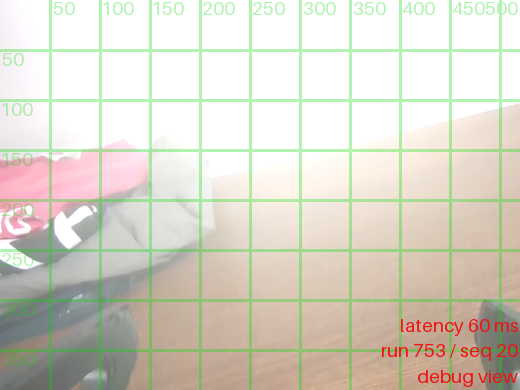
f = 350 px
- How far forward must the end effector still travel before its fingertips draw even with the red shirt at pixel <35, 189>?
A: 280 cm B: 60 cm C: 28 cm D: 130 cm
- C
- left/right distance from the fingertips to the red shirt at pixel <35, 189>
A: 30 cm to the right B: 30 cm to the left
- B
